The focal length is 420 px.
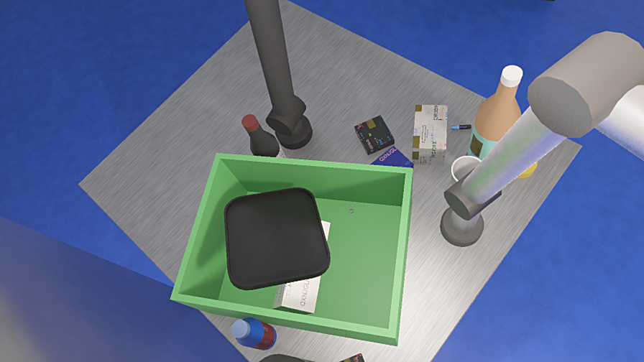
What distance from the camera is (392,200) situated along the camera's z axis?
904mm

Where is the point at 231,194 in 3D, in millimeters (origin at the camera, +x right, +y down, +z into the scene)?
(-200, 29, 933)

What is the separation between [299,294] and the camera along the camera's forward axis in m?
0.79

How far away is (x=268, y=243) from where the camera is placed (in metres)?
0.79

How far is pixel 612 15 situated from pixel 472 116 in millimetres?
1599

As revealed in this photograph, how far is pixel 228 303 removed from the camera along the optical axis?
2.402 ft

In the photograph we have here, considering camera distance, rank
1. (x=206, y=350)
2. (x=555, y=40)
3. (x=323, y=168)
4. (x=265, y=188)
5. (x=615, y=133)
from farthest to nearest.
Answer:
(x=555, y=40)
(x=206, y=350)
(x=265, y=188)
(x=323, y=168)
(x=615, y=133)

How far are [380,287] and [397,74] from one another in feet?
1.79

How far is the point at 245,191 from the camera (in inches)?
39.49

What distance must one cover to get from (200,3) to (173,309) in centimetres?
194.1

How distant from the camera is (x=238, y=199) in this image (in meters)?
0.87

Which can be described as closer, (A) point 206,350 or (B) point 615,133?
(B) point 615,133

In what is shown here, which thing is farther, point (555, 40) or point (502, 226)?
point (555, 40)

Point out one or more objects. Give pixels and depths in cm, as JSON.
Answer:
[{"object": "bottle", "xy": [496, 114], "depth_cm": 74.3}, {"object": "box", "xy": [374, 135], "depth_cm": 99.1}, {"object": "tray", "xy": [274, 239], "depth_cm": 79.9}]

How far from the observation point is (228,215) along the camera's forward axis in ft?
2.77

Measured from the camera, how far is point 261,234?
80.8 cm

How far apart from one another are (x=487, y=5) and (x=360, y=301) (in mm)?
1931

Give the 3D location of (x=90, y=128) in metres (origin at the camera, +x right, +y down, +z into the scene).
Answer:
(-1.275, -0.292, 2.327)
